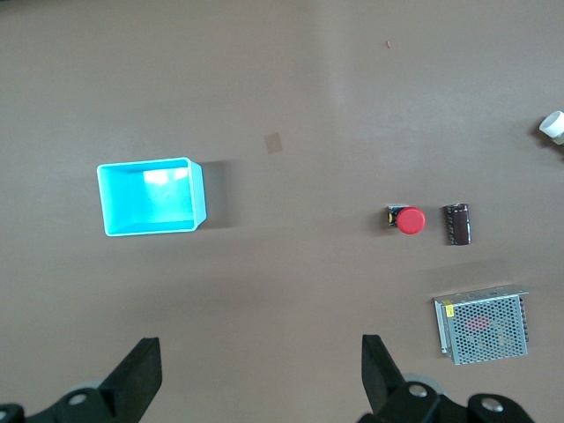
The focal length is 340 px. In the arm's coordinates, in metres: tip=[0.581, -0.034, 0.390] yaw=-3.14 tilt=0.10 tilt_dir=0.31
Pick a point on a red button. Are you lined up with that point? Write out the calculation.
Red button: at (410, 220)
Where the gripper would land: (302, 224)
Gap right in the image ≈ 0.154 m
Gap up in the image ≈ 0.014 m
Image right, in the arm's axes = (cos(yaw), sin(yaw)) = (cos(-3.14), sin(-3.14)) = (-1.000, -0.002)
Image up, in the arm's axes = (-sin(yaw), cos(yaw)) = (0.002, -1.000)
Move = gap right × image right + gap up × image up = 0.154 × (-1.000, -0.002) + 0.014 × (0.002, -1.000) = (-0.154, -0.014) m
Target = tip + move = (0.581, -0.034) + (-0.154, -0.014) = (0.427, -0.048) m
Distance to move = √((-0.154)² + (-0.014)²) = 0.155 m
Lined up (within 0.02 m)? 0.155 ≥ 0.02, so no
